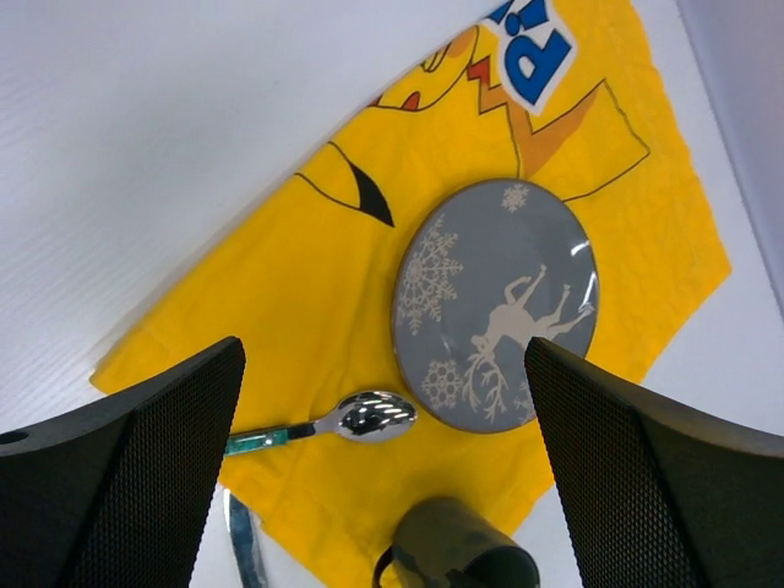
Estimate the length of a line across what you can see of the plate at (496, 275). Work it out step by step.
Real span ~ 21.1 cm
Opposite edges: (418, 396), (568, 208)
Apparent span = sqrt((568 - 418)**2 + (396 - 208)**2) = 241 px
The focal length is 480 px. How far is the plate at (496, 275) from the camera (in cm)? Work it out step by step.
Distance from the camera = focal length * real span / apparent span = 480 * 21.1 / 241 = 42.0 cm
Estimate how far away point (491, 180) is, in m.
0.383
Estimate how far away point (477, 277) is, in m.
0.401
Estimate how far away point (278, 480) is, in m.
0.340
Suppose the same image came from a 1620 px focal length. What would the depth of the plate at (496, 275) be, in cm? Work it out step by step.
Distance from the camera = focal length * real span / apparent span = 1620 * 21.1 / 241 = 141.8 cm
